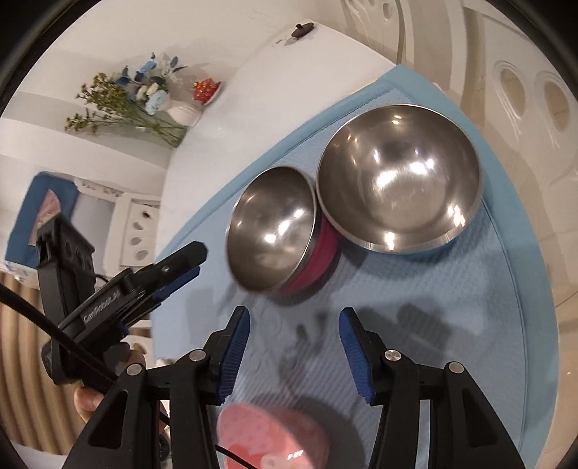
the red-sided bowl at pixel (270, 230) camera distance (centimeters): 24
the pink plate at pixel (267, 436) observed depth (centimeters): 14
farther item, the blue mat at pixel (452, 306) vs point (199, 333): point (199, 333)
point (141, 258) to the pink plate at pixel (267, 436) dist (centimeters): 74
